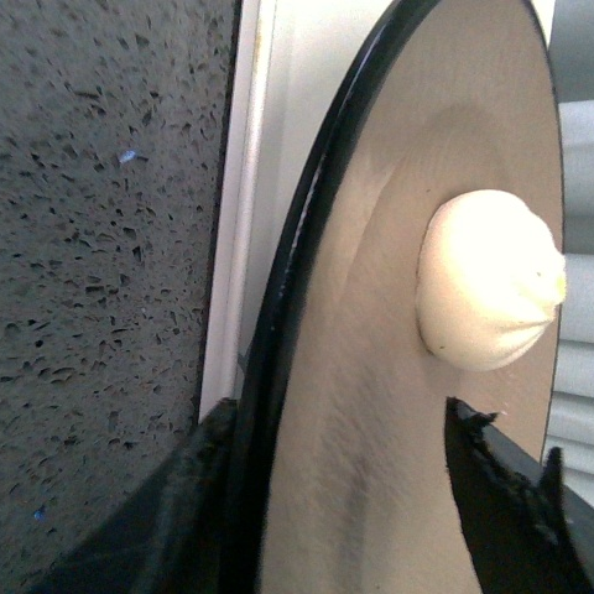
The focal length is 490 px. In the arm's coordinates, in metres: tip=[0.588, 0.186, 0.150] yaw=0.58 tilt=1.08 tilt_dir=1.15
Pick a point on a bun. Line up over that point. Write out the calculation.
Bun: at (490, 279)
Where the gripper would land: (215, 393)
Gap right in the picture: about 0.057 m
Gap up in the picture: about 0.028 m
Picture right, in the arm's axes = (cos(yaw), sin(yaw)) = (cos(0.58), sin(0.58)) = (0.836, 0.548)
Picture up, in the arm's axes = (-sin(yaw), cos(yaw)) = (-0.548, 0.836)
Move = gap right * picture right + gap up * picture up = 0.057 * (0.836, 0.548) + 0.028 * (-0.548, 0.836) = (0.032, 0.055) m
Goal = tip + move = (0.588, 0.186) + (0.032, 0.055) = (0.620, 0.241) m
Distance to move = sqrt(0.032^2 + 0.055^2) = 0.064 m
Lined up already (within 0.02 m)? 0.064 >= 0.02, so no
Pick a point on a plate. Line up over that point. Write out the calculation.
Plate: at (391, 311)
Where the gripper would land: (215, 393)
Gap right in the picture: about 0.042 m
Gap up in the picture: about 0.019 m
Picture right, in the arm's axes = (cos(yaw), sin(yaw)) = (cos(0.58), sin(0.58)) = (0.836, 0.548)
Picture up, in the arm's axes = (-sin(yaw), cos(yaw)) = (-0.548, 0.836)
Move = gap right * picture right + gap up * picture up = 0.042 * (0.836, 0.548) + 0.019 * (-0.548, 0.836) = (0.025, 0.039) m
Goal = tip + move = (0.588, 0.186) + (0.025, 0.039) = (0.613, 0.225) m
Distance to move = sqrt(0.025^2 + 0.039^2) = 0.046 m
Lined up already (within 0.02 m)? 0.046 >= 0.02, so no
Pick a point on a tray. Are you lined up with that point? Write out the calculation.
Tray: at (269, 186)
Where the gripper would land: (215, 393)
Gap right in the picture: about 0.011 m
Gap up in the picture: about 0.049 m
Picture right, in the arm's axes = (cos(yaw), sin(yaw)) = (cos(0.58), sin(0.58)) = (0.836, 0.548)
Picture up, in the arm's axes = (-sin(yaw), cos(yaw)) = (-0.548, 0.836)
Move = gap right * picture right + gap up * picture up = 0.011 * (0.836, 0.548) + 0.049 * (-0.548, 0.836) = (-0.018, 0.047) m
Goal = tip + move = (0.588, 0.186) + (-0.018, 0.047) = (0.570, 0.233) m
Distance to move = sqrt((-0.018)^2 + 0.047^2) = 0.050 m
Lined up (within 0.02 m)? 0.050 >= 0.02, so no
